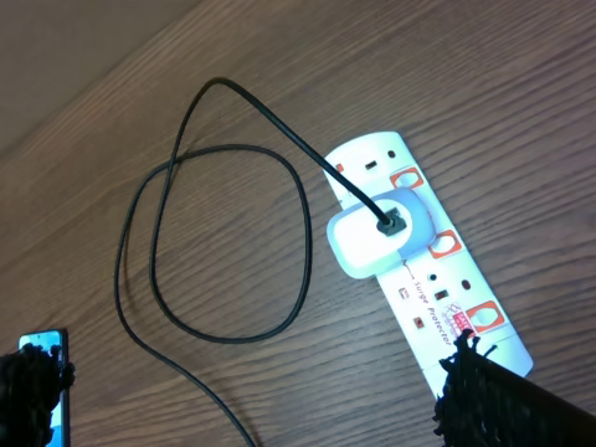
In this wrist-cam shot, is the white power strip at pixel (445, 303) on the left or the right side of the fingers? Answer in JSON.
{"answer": "right"}

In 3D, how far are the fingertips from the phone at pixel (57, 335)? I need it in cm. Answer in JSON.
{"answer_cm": 43.8}

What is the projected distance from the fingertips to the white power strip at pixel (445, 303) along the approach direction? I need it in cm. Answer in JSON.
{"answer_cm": 15.8}

